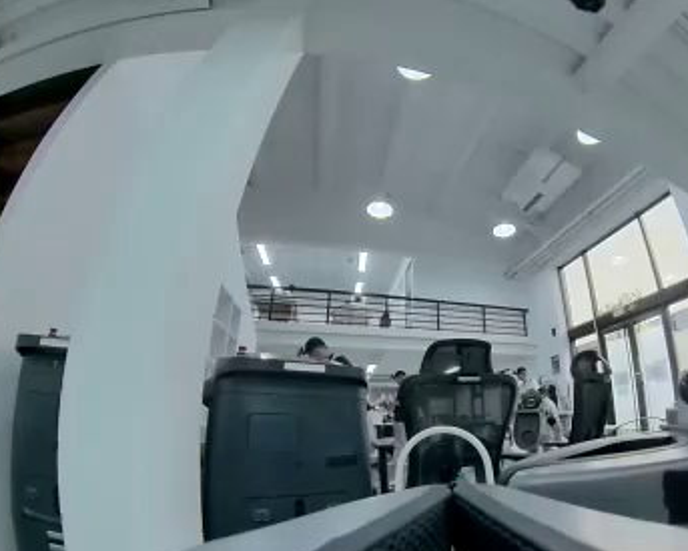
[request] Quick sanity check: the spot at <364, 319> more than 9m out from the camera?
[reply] Nope.
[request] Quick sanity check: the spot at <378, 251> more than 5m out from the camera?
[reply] Yep.
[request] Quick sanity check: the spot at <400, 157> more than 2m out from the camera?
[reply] Yep.
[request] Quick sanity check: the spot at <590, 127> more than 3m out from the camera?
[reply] Nope.
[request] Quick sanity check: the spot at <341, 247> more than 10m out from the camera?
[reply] Nope.
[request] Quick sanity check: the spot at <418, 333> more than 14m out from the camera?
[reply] Nope.
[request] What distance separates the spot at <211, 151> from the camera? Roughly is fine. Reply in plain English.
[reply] Roughly 0.7m.
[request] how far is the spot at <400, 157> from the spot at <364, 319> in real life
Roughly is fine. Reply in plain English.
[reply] About 3.5m apart.
